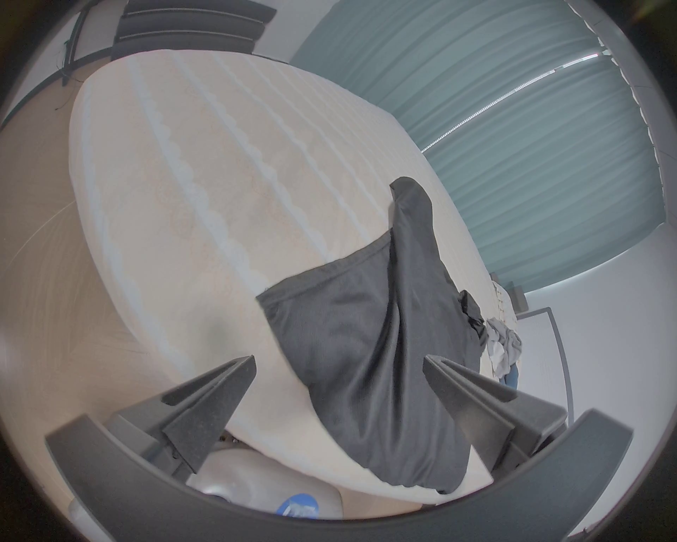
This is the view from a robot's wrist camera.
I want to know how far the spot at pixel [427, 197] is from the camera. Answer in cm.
Roughly 32.8 centimetres.
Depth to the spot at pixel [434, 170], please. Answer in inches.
It's 50.4 inches away.
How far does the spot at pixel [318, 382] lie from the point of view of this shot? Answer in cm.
Roughly 12.5 centimetres from the viewpoint.
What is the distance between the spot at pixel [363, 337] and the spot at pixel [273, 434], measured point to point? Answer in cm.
I'd say 11.1 centimetres.
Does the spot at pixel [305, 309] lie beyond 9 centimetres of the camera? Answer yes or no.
yes
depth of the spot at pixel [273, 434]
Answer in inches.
Maybe 3.9 inches.
